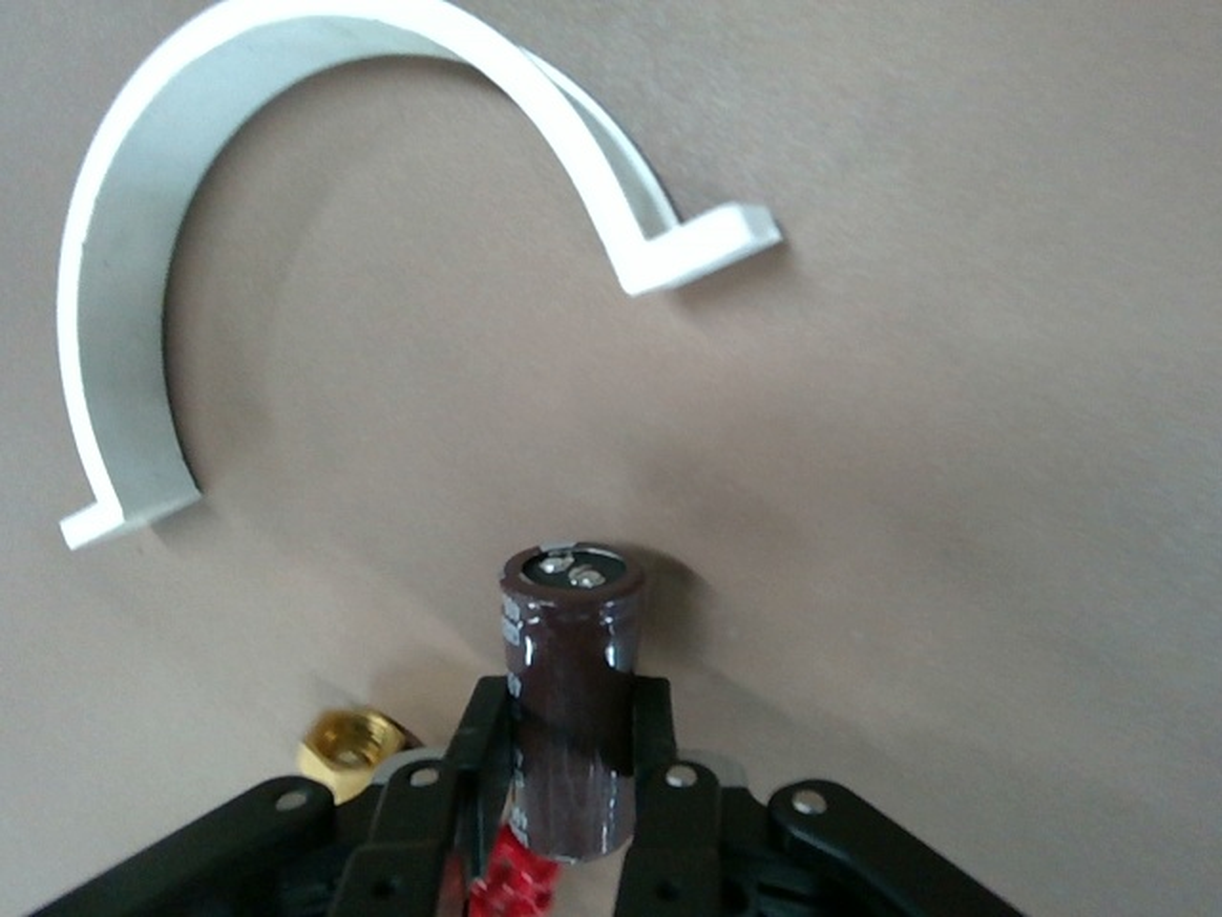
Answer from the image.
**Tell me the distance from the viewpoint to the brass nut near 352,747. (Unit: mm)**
195 millimetres

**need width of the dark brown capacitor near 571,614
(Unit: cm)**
2.3 centimetres

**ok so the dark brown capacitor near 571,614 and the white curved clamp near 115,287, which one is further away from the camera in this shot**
The white curved clamp

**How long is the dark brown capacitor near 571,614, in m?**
0.066 metres

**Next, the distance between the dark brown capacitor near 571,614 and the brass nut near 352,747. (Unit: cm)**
9.6 centimetres

